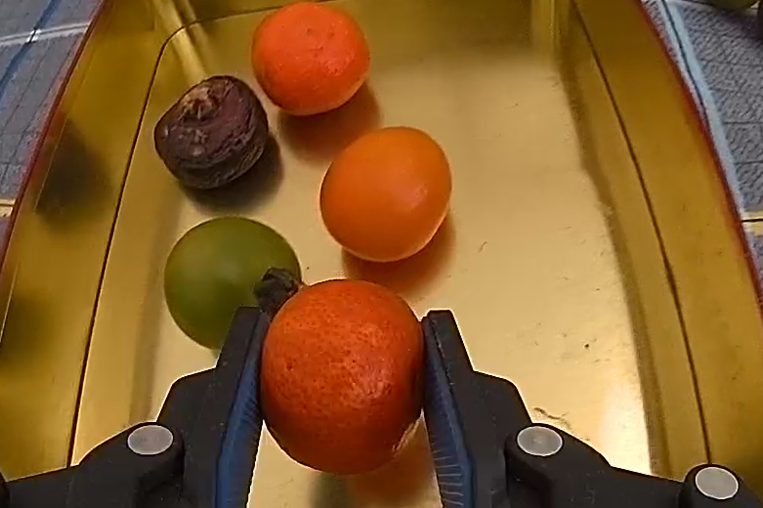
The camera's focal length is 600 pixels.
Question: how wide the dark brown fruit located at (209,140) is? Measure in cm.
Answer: About 3.8cm.

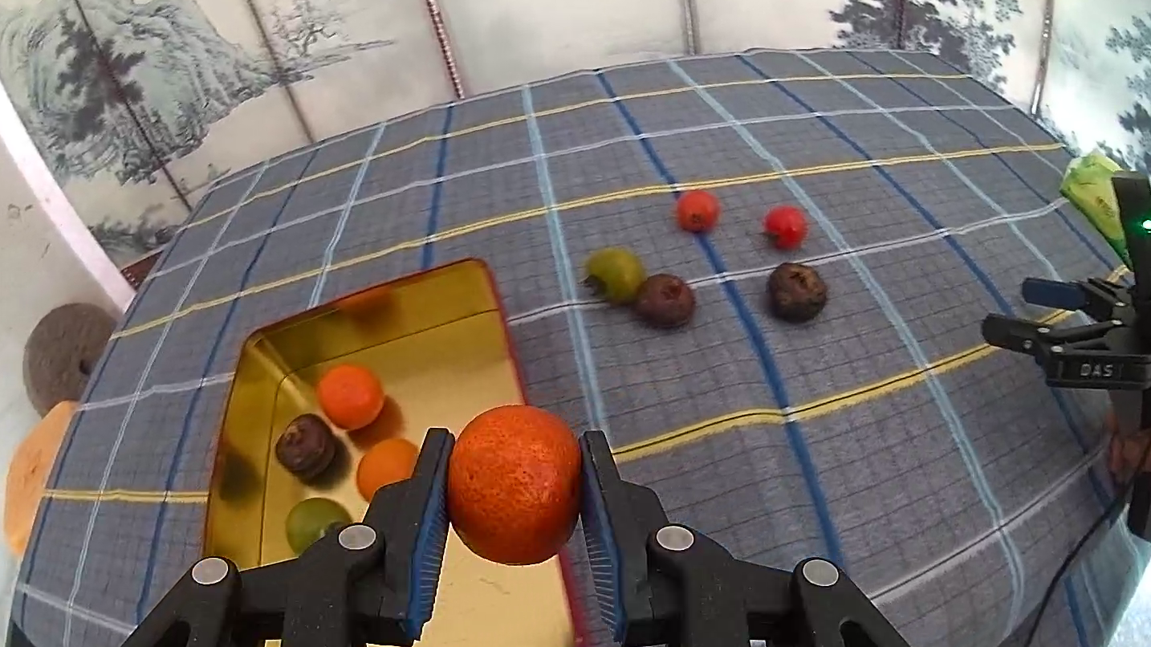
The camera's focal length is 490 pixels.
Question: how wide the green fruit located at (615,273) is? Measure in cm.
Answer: About 3.6cm.

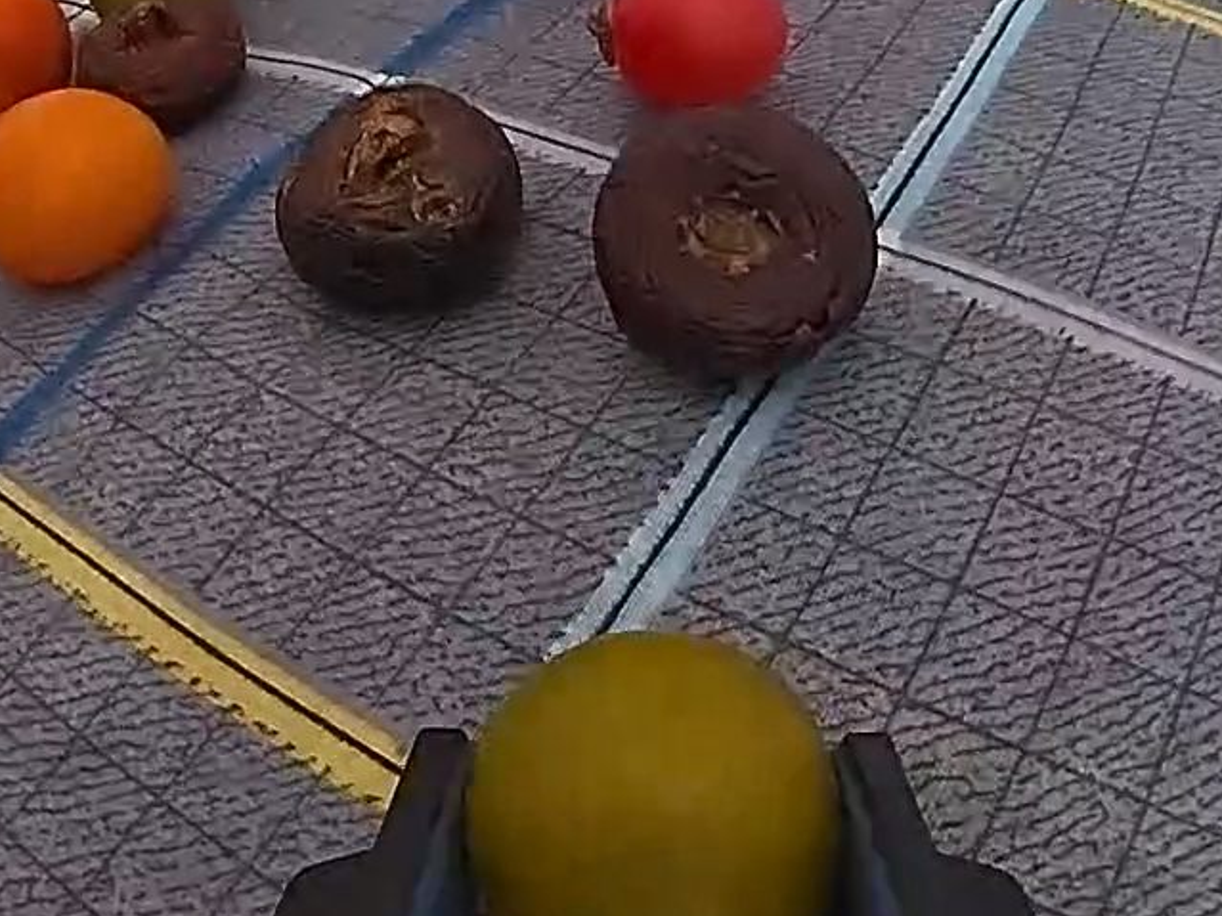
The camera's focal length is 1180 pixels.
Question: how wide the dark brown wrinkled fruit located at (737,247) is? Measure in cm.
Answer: About 3.9cm.

